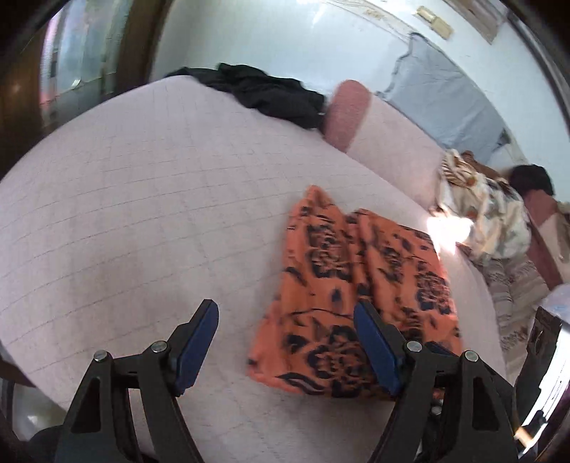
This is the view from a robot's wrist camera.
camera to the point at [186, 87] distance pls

Approx. 42.5cm

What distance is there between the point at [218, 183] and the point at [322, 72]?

Approx. 71.8cm

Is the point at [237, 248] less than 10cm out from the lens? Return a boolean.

False

